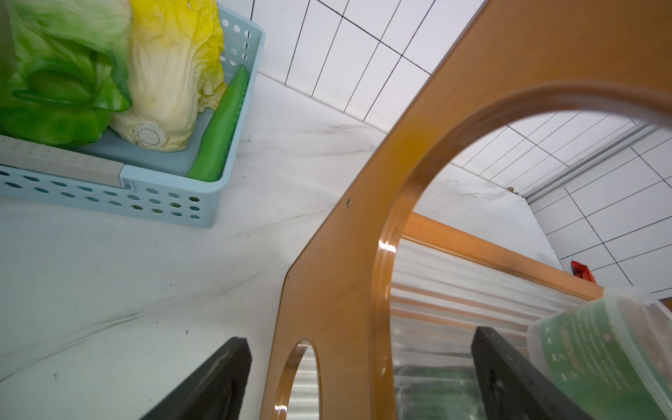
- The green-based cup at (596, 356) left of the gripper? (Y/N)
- N
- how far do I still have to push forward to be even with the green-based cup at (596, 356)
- about 2.2 cm
